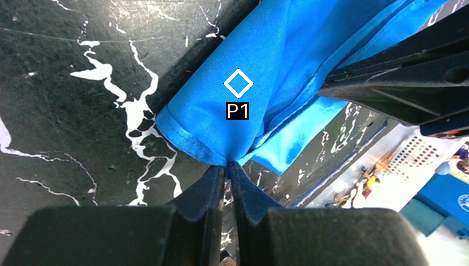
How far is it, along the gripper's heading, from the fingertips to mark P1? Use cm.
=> Estimated 1.7 centimeters.
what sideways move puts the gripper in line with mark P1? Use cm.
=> Looks like 0.7 centimeters right.
